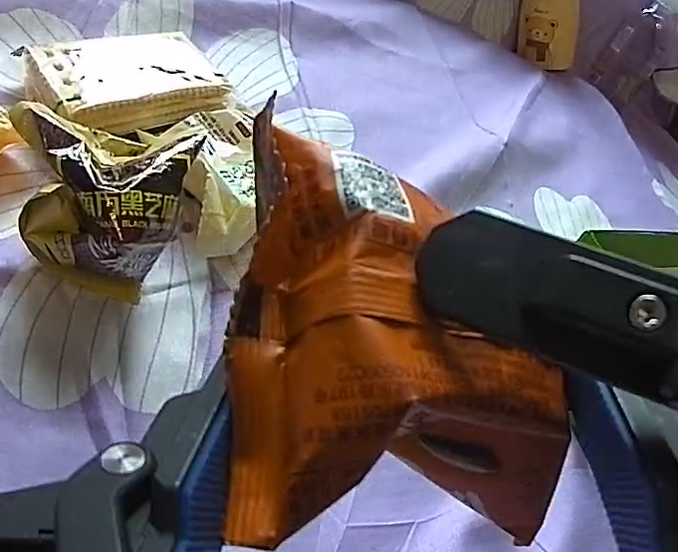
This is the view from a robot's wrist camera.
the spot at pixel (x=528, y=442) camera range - 0.109 m
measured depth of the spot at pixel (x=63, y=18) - 0.283 m
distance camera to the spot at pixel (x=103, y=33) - 0.299 m
